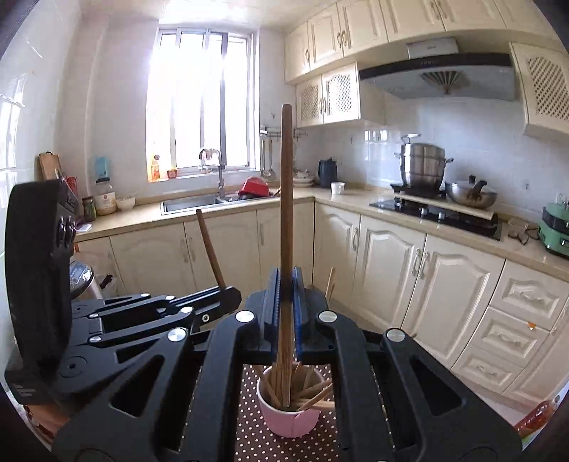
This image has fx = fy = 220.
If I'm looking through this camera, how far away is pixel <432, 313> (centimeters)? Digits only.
82.5
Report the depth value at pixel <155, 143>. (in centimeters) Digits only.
141.5
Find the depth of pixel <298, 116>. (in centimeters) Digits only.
188.8
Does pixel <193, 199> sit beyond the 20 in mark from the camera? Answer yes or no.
yes
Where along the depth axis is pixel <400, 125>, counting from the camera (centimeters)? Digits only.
137.4
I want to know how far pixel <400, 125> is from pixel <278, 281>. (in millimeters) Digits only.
1697
